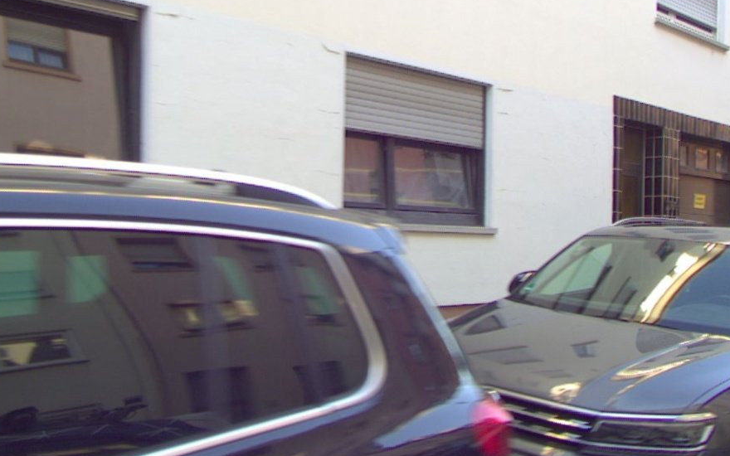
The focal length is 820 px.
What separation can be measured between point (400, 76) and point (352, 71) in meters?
0.58

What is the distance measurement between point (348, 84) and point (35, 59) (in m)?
3.86

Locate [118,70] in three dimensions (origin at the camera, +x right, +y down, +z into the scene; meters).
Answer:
(-1.78, -1.10, 5.82)

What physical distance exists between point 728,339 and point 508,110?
16.5 ft

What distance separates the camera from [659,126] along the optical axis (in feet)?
37.2

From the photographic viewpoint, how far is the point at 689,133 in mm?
12101

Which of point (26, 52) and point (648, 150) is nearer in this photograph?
point (26, 52)

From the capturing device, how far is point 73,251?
1.49 m

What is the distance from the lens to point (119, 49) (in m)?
5.82

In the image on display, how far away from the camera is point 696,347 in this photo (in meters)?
3.86

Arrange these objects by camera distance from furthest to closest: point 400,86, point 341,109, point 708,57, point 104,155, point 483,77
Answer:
point 708,57 > point 483,77 > point 400,86 > point 341,109 > point 104,155

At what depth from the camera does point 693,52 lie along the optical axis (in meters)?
11.7

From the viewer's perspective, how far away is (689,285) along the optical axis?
6734mm

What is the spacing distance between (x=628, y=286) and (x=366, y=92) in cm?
280

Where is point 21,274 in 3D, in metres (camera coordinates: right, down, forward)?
(-0.61, 0.08, 1.42)

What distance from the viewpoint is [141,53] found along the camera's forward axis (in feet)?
18.9

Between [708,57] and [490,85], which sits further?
[708,57]

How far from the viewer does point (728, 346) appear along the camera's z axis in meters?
3.89

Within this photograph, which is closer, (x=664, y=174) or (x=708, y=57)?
(x=664, y=174)

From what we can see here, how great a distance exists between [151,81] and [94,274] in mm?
4467

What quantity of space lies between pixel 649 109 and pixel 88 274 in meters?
10.3

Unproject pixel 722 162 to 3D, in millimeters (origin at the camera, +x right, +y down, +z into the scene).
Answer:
(5355, -953, 13008)

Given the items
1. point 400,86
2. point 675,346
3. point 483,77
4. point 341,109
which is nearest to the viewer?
point 675,346
